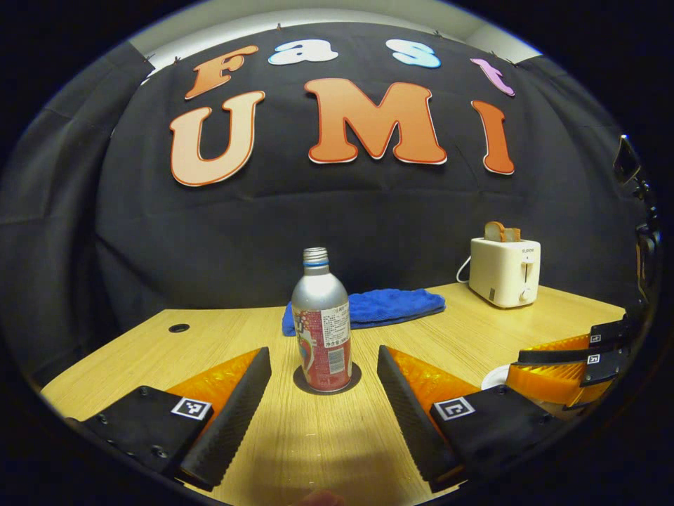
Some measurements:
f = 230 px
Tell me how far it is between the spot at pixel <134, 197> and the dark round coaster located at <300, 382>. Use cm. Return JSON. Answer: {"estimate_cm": 70.9}
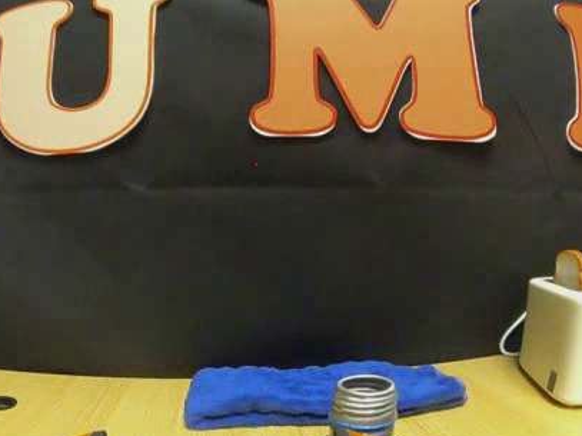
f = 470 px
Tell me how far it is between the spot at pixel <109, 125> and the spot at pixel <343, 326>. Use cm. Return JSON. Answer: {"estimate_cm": 47.0}
